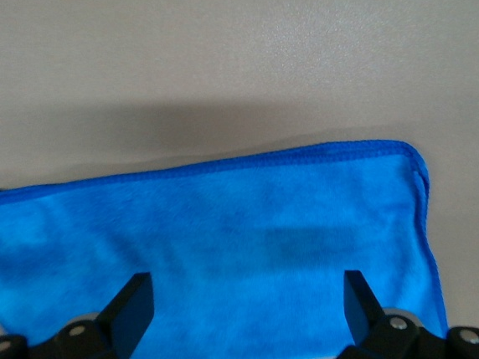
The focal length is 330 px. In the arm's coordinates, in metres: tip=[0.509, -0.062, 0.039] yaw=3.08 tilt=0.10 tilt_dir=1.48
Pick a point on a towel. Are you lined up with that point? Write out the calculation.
Towel: at (246, 241)
Going straight down, the gripper lands at: (252, 240)
Gap right in the picture ≈ -0.004 m
Gap up in the picture ≈ 0.000 m
Picture right, in the arm's axes = (cos(yaw), sin(yaw)) = (cos(3.08), sin(3.08)) = (-0.998, 0.062)
Picture up, in the arm's axes = (-sin(yaw), cos(yaw)) = (-0.062, -0.998)
Move = gap right * picture right + gap up * picture up = -0.004 * (-0.998, 0.062) + 0.000 * (-0.062, -0.998) = (0.004, 0.000) m
Target = tip + move = (0.509, -0.062) + (0.004, 0.000) = (0.513, -0.062) m
Length of the move = sqrt(0.004^2 + 0.000^2) = 0.004 m
Lined up (within 0.02 m)? 0.004 < 0.02, so yes
